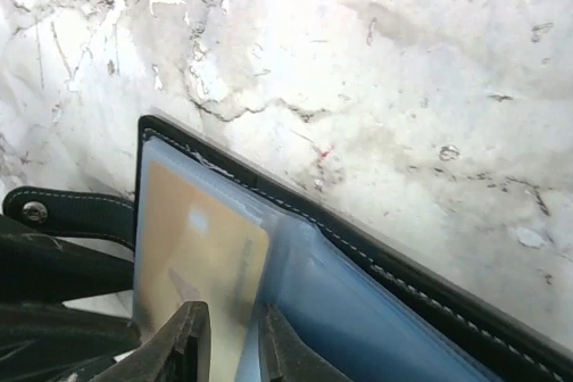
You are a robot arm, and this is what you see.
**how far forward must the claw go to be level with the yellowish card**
Roughly 2 cm

